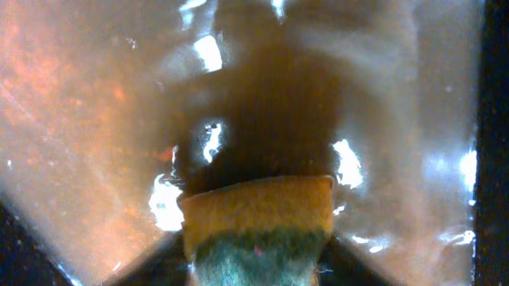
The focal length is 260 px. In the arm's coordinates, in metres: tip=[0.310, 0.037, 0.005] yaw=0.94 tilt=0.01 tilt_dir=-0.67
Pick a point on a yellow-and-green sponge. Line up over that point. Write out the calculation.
Yellow-and-green sponge: at (254, 210)
Going straight down, the gripper lands at: (251, 236)
Gap right in the picture ≈ 0.001 m
Gap up in the picture ≈ 0.018 m
Picture right, in the arm's axes = (cos(yaw), sin(yaw)) = (cos(0.94), sin(0.94)) = (0.590, 0.808)
Picture up, in the arm's axes = (-sin(yaw), cos(yaw)) = (-0.808, 0.590)
Move = gap right · picture right + gap up · picture up = 0.001 · (0.590, 0.808) + 0.018 · (-0.808, 0.590) = (-0.014, 0.011) m
New position = tip + move = (0.310, 0.037) + (-0.014, 0.011) = (0.296, 0.048) m
Distance to move = √((-0.014)² + 0.011²) = 0.018 m
Lined up before moving (within 0.02 m)? 0.018 < 0.02, so yes
